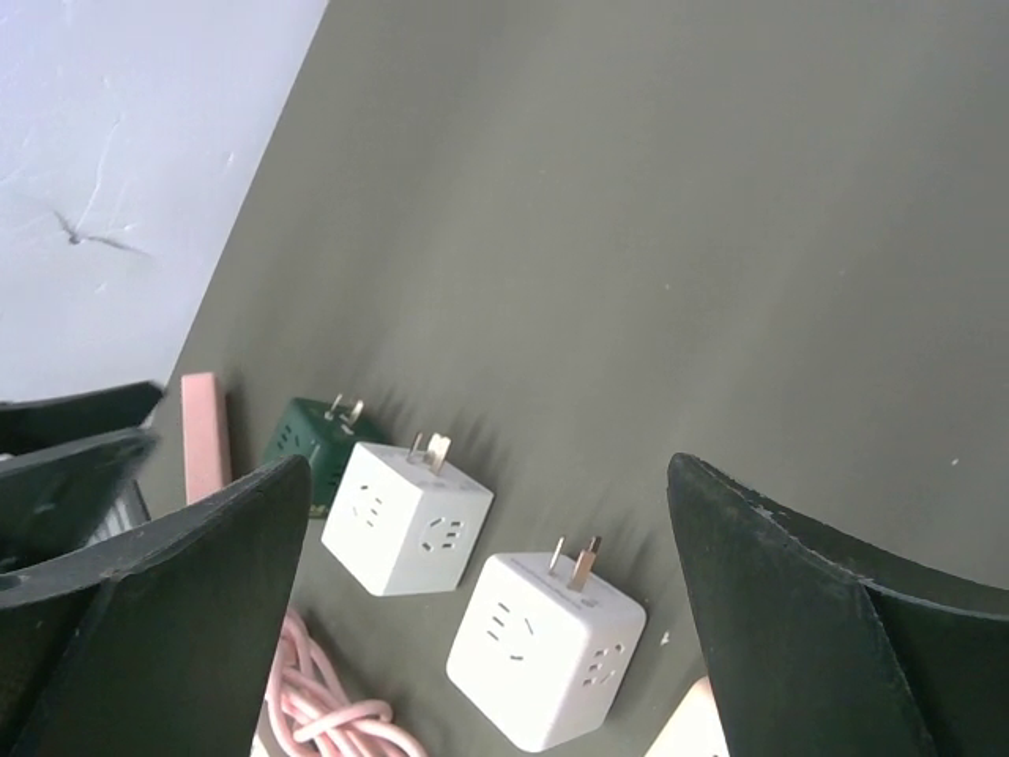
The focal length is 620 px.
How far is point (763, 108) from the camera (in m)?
0.275
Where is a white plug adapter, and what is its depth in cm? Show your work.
Location: (547, 634)
Opposite edges: (468, 607), (624, 671)
Span in pixels = sqrt((624 - 468)^2 + (671 - 607)^2) = 169 px
Real span ≈ 7.0 cm
Distance = focal length * real span / span in pixels = 620 * 7.0 / 169 = 25.7 cm
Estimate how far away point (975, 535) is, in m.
0.198
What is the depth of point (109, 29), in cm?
55.9
